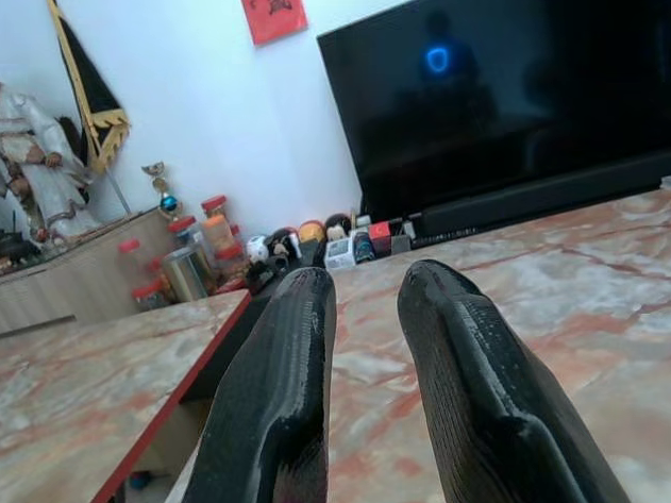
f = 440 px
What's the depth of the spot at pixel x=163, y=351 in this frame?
From the viewpoint of this photo, the spot at pixel x=163, y=351 is 0.785 meters away.
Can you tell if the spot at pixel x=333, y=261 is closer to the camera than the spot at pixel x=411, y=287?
nope
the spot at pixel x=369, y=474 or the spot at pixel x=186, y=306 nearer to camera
Looking at the spot at pixel x=369, y=474 and the spot at pixel x=186, y=306, the camera sits closer to the spot at pixel x=369, y=474.
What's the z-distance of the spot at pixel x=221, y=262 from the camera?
The photo places the spot at pixel x=221, y=262 at a depth of 1.546 meters.
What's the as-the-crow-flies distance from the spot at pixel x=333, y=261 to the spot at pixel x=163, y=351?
The direct distance between the spot at pixel x=333, y=261 and the spot at pixel x=163, y=351 works out to 0.577 meters.
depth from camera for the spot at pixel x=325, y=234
The spot at pixel x=325, y=234 is at a depth of 1.568 meters.
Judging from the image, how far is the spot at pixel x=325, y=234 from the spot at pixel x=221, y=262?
The 3D distance between the spot at pixel x=325, y=234 and the spot at pixel x=221, y=262 comes to 0.385 meters.
